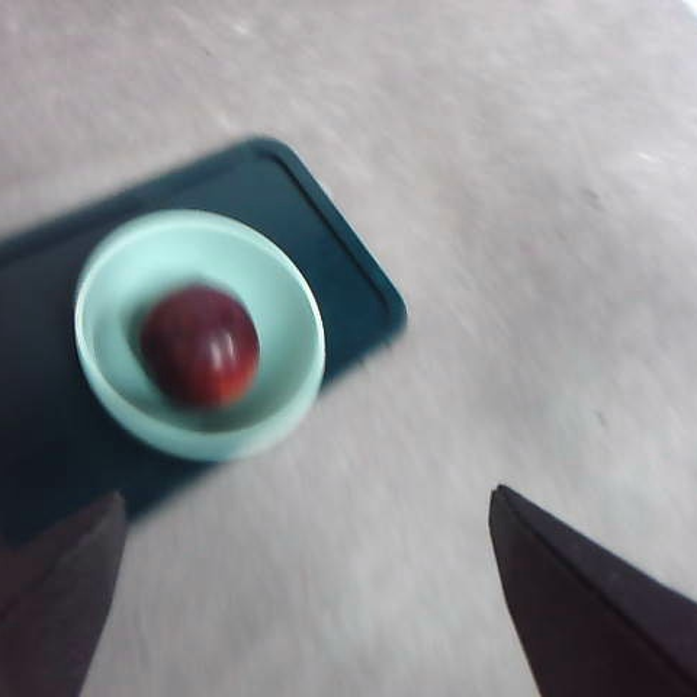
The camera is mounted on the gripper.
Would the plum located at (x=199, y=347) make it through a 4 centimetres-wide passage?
No.
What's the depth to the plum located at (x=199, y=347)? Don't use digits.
Thirty-two centimetres.
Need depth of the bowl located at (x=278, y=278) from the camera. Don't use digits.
Thirty-six centimetres.
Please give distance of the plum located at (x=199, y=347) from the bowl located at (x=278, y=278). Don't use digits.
Six centimetres.
